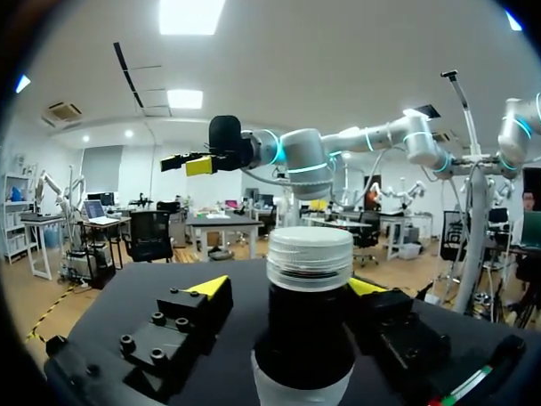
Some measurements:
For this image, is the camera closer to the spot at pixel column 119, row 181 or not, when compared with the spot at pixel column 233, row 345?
No

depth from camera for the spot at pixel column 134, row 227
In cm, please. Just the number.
147

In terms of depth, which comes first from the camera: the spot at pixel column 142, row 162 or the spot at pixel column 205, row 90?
spot at pixel column 205, row 90

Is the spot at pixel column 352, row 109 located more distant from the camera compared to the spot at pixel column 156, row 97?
Yes

